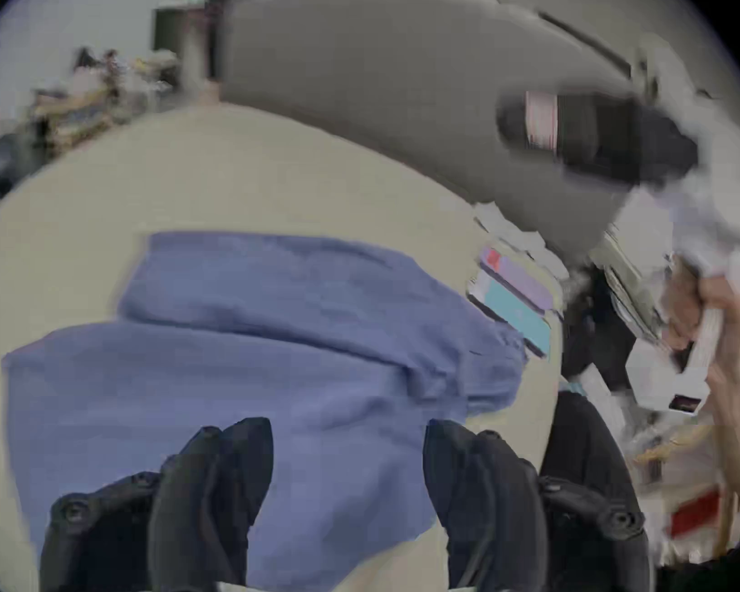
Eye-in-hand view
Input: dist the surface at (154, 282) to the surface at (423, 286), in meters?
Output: about 0.331 meters
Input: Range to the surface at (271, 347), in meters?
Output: about 0.224 meters
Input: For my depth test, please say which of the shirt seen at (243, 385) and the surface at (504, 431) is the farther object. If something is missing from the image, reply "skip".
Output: the surface at (504, 431)
